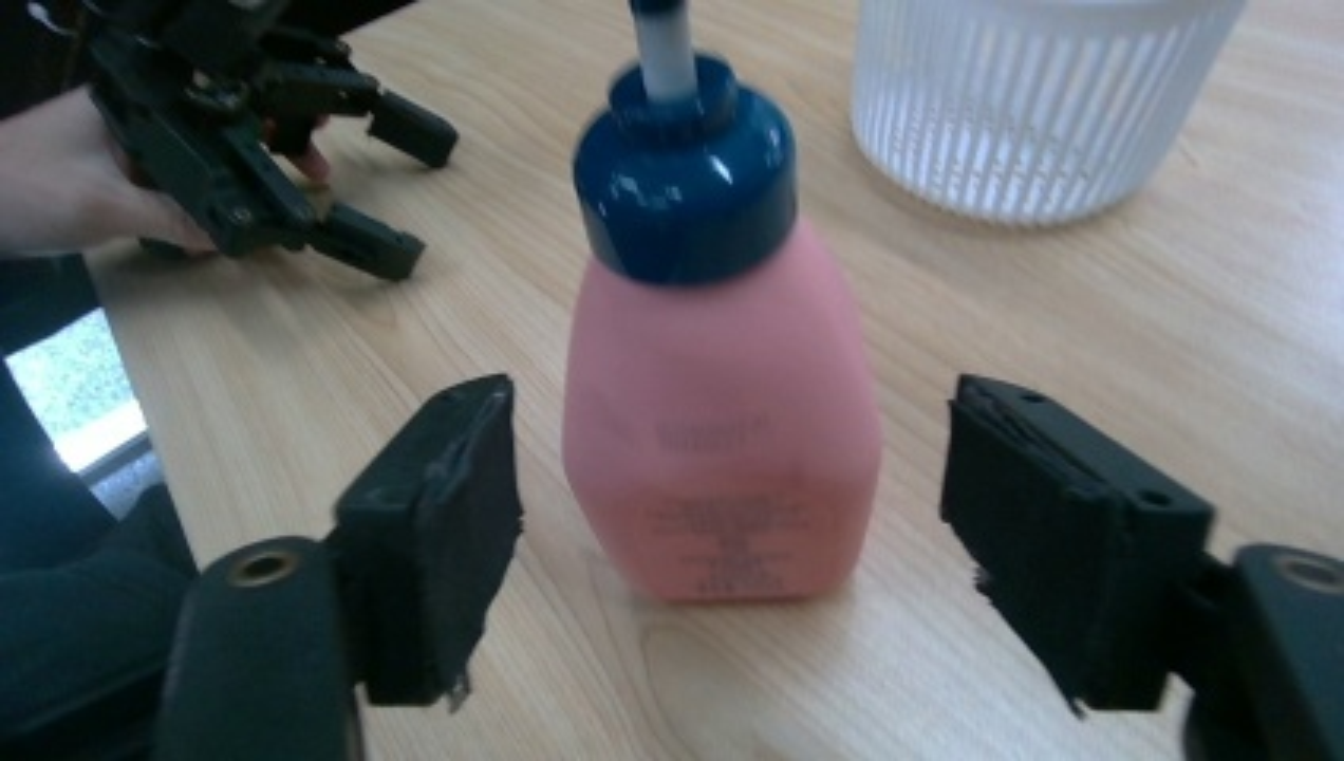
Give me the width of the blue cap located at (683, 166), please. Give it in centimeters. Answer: approx. 3.6 centimeters
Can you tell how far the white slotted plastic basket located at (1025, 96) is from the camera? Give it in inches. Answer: approx. 8.6 inches
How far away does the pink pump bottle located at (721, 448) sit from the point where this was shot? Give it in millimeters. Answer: approx. 134 millimeters
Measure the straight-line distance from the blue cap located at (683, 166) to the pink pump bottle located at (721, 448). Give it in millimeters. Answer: approx. 54 millimeters
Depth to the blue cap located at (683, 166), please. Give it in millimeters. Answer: approx. 106 millimeters
